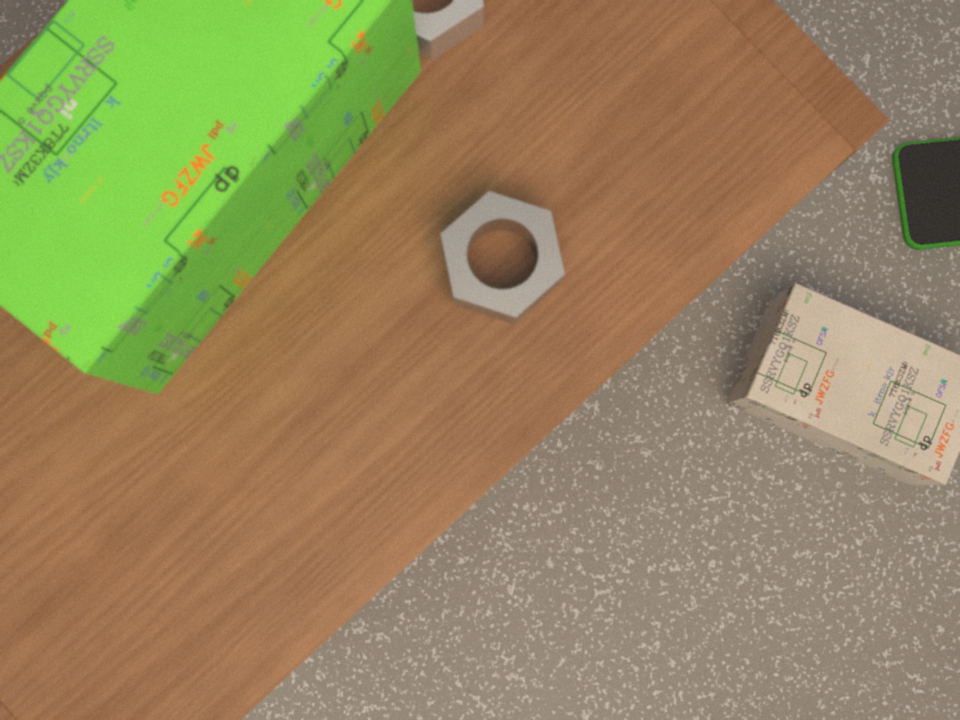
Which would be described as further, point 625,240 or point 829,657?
point 829,657

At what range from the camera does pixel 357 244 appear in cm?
38.1

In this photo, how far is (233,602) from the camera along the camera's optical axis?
370mm

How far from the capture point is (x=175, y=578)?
0.37 m

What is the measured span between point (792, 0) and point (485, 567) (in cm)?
41.8

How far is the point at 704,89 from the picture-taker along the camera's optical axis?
1.266ft

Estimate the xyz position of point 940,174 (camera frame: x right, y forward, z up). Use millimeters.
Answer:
(294, 820, 119)

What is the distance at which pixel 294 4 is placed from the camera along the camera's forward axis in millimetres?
313

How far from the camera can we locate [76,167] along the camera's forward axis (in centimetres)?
30.9

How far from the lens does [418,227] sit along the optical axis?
0.38 meters

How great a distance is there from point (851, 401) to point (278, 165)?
50.7 cm

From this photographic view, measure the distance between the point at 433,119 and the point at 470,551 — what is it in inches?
18.15

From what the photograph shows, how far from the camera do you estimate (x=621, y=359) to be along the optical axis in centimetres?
37.8

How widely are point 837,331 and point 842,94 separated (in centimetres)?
38.7

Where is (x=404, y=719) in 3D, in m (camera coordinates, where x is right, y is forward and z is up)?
(-0.047, 0.793, -0.222)

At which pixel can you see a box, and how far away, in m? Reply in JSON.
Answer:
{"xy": [854, 386], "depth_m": 0.750}

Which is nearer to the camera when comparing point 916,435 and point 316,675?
point 916,435

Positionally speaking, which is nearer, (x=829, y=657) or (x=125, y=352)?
(x=125, y=352)
